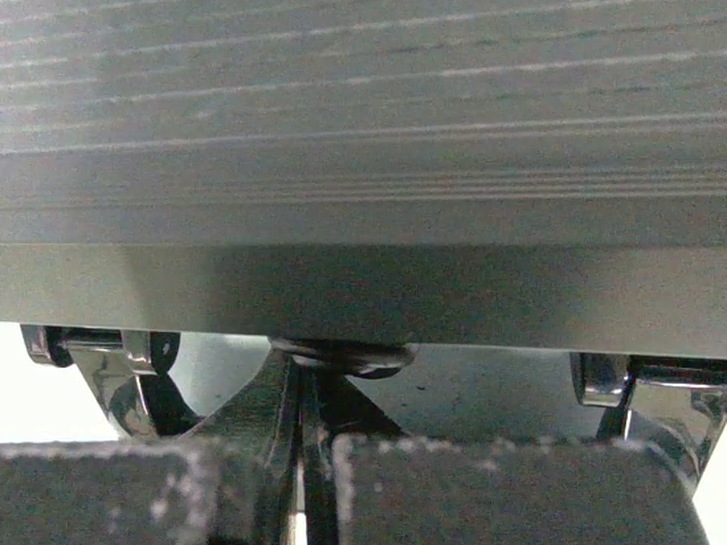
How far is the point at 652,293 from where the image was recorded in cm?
7.1

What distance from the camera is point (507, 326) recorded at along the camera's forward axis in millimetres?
77

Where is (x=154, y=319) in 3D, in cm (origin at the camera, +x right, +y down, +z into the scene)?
(-3.2, 0.7, 8.3)

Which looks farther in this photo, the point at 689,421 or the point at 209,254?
the point at 689,421

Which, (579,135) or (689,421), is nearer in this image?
(579,135)

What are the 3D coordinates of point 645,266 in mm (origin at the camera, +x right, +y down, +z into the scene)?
(32, -1, 68)

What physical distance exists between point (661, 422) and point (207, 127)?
0.300 ft

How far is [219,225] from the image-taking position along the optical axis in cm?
7.3

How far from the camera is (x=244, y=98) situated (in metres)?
0.078

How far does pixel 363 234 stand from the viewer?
0.070 m

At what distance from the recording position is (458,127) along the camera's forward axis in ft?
0.239

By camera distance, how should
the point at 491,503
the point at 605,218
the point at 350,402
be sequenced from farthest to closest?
the point at 350,402 > the point at 605,218 > the point at 491,503

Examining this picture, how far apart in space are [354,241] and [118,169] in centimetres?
3.8

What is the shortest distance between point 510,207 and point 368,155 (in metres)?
0.019

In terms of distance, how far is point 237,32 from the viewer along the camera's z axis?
0.076 metres

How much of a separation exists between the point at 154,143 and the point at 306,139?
2.3cm

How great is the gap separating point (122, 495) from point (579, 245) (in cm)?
5.5

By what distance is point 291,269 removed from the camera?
0.074 m

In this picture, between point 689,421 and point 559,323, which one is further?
point 689,421

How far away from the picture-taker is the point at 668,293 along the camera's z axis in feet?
0.231

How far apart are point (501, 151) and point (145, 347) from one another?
0.260 ft

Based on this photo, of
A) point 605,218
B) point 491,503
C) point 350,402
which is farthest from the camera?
point 350,402

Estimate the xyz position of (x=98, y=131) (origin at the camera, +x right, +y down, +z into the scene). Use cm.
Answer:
(-4.0, -2.1, 8.2)
